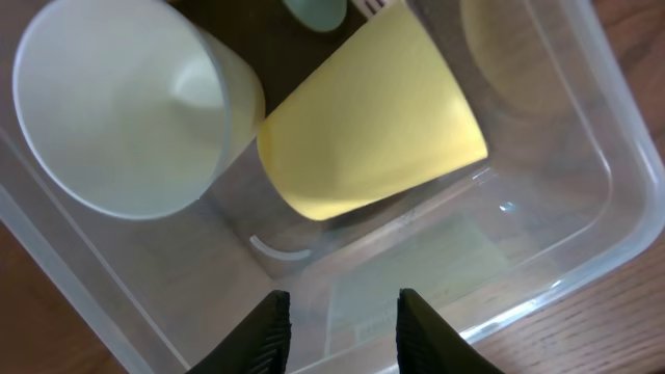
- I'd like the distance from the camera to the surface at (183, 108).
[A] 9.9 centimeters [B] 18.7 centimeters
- B
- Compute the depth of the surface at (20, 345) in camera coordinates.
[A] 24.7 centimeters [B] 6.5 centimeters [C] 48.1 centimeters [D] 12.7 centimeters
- A
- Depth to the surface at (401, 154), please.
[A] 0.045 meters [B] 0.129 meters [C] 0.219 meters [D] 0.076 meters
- B
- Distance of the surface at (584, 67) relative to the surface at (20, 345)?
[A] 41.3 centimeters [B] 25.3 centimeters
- A
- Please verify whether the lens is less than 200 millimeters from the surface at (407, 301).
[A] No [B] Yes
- B
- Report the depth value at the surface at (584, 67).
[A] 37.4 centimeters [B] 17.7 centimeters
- B
